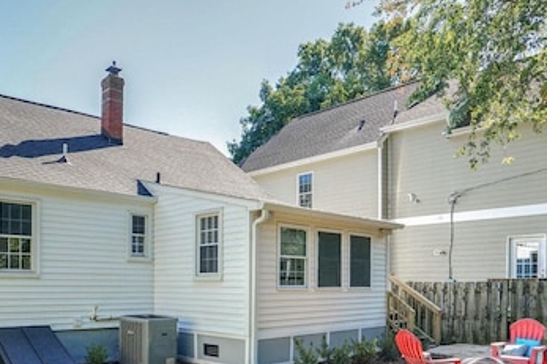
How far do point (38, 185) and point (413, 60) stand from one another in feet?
24.8

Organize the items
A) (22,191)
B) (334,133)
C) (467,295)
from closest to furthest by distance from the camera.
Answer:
(22,191)
(467,295)
(334,133)

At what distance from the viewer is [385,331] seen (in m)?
12.4

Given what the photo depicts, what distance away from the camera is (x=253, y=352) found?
28.7ft

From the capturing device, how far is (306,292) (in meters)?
10.1

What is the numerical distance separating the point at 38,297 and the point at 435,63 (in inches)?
341

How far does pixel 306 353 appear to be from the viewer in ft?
28.2

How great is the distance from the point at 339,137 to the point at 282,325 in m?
11.2

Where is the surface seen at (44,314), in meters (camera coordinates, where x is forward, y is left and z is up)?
(9.02, 4.55, -2.63)

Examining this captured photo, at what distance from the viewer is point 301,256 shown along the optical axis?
1006 cm

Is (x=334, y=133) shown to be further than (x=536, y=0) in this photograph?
Yes

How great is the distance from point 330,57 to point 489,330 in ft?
87.5

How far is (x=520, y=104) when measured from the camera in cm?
1076

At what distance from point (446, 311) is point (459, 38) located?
691 cm

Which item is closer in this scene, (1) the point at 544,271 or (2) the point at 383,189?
(1) the point at 544,271

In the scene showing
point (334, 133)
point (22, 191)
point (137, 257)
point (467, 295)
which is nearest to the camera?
point (22, 191)

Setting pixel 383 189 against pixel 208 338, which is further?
pixel 383 189

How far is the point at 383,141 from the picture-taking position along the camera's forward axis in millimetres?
17944

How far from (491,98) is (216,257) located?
5933mm

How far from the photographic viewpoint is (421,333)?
1270cm

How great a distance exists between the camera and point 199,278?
386 inches

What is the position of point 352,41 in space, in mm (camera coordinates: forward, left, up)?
(36162, -4938, 9225)

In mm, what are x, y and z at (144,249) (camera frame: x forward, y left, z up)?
(11121, 3029, -1584)
